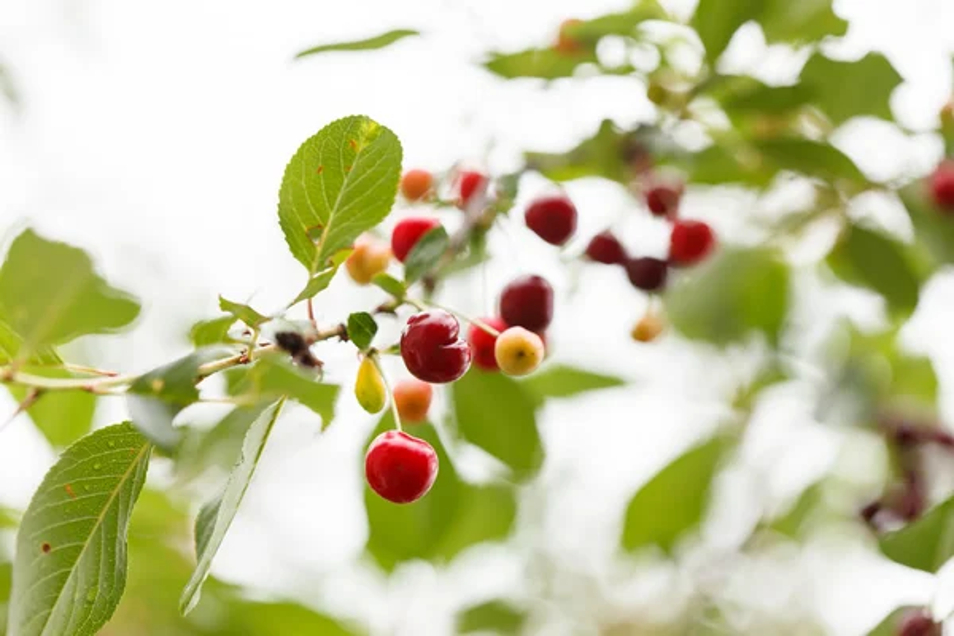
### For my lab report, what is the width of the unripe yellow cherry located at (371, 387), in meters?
0.007 m

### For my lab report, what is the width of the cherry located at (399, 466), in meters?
0.018 m

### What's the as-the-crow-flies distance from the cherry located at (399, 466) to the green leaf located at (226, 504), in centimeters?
4.7 cm

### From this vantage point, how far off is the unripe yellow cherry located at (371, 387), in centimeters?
37.6 cm

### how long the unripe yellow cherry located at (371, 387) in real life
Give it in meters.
0.014 m

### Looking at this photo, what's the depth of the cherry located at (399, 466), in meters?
0.382 m

